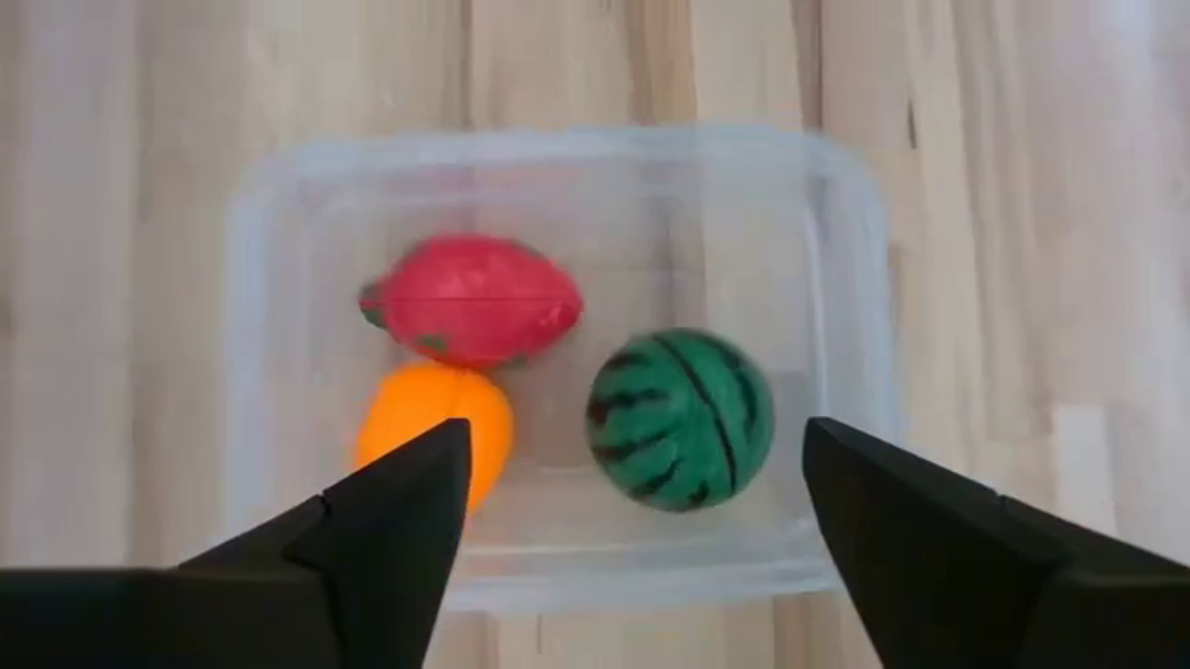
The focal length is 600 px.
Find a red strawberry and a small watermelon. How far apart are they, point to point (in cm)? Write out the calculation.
Red strawberry: pixel (473, 296), depth ≈ 19.1 cm
Small watermelon: pixel (679, 417), depth ≈ 17.8 cm
Difference in the image plane ≈ 7.3 cm
Depth difference = 19.1 − 17.8 = 1.3 cm
Straight-line distance = √(difference in the image plane² + depth difference²) = √(7.3² + 1.3²) = 7.4 cm
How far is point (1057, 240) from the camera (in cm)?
25.0
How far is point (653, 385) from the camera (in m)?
0.182
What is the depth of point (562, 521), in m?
0.237
